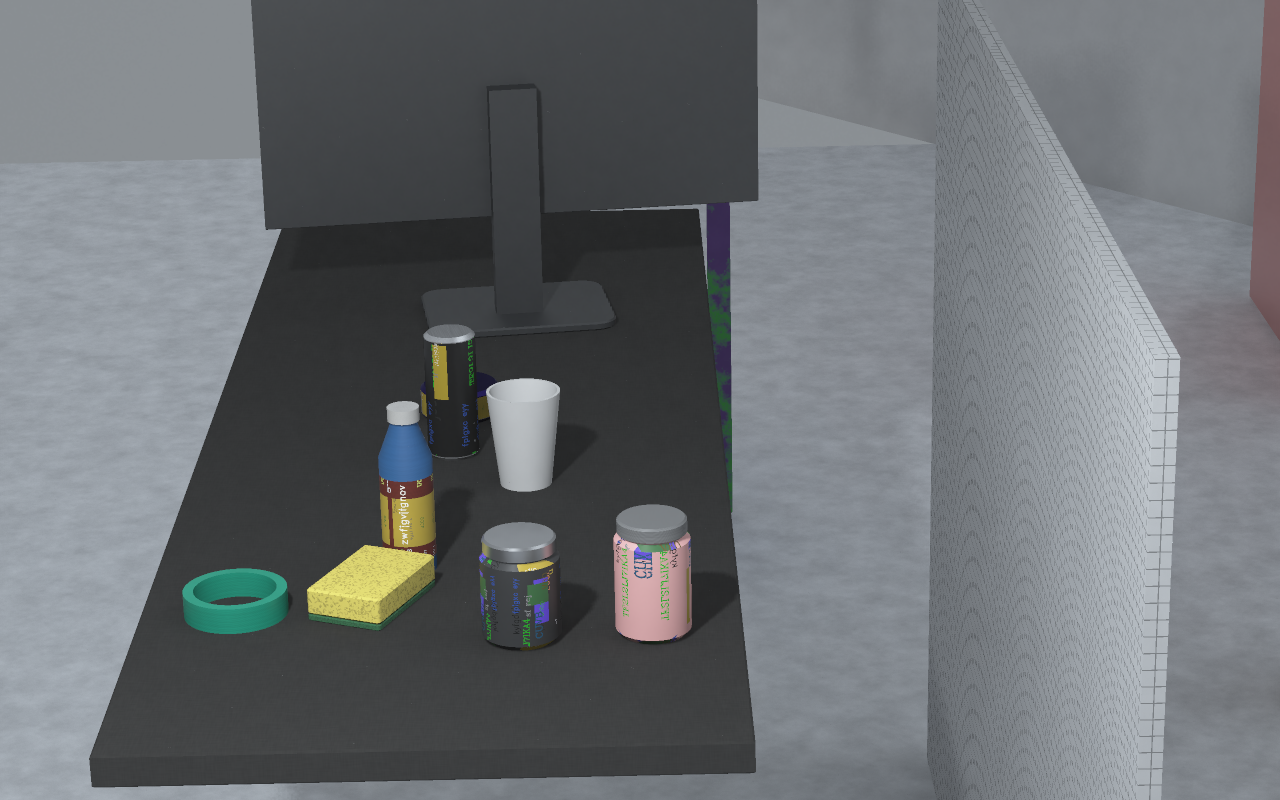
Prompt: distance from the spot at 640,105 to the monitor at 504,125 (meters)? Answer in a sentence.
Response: The Euclidean distance from the spot at 640,105 to the monitor at 504,125 measures 0.17 m.

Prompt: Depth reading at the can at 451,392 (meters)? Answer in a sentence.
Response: The distance between the camera and the can at 451,392 comes out to 3.07 m.

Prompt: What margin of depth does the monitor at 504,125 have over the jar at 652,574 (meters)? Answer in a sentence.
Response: The extra depth of the monitor at 504,125 over the jar at 652,574 is 0.83 m.

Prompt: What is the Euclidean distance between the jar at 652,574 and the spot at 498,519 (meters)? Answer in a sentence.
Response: The jar at 652,574 and the spot at 498,519 are 0.35 m apart.

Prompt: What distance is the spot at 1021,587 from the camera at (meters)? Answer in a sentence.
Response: The distance from the camera to the spot at 1021,587 is 3.19 m.

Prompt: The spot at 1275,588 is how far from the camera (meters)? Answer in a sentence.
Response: The distance between the camera and the spot at 1275,588 comes out to 4.81 m.

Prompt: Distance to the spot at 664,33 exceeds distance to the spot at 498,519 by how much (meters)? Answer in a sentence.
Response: The additional distance from the camera to the spot at 664,33, beyond the spot at 498,519, is 0.53 m.

